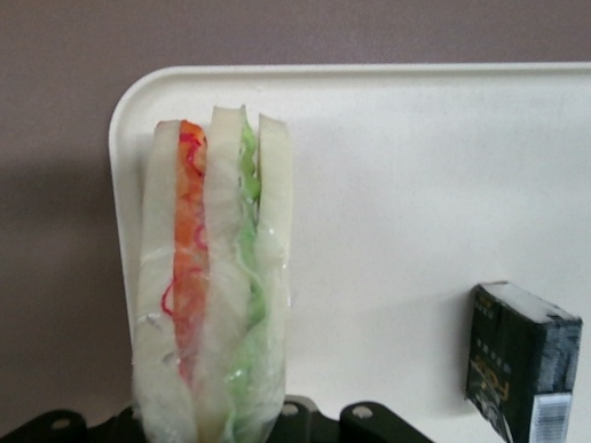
Q: Quick sanity check: pixel <176, 219> more than 2 inches out from the camera?
A: Yes
Q: quick q: pixel <454, 245> farther from cam than the small black box at <520, 370>?
A: Yes
Q: What's the distance to the tray at <394, 203> from the camera position?
A: Approximately 9.2 inches
Q: Between the sandwich at <212, 293> and pixel <315, 297>, what's closest to the camera?
A: The sandwich at <212, 293>
Q: What's the range from the camera to pixel <297, 389>?
A: Approximately 9.7 inches
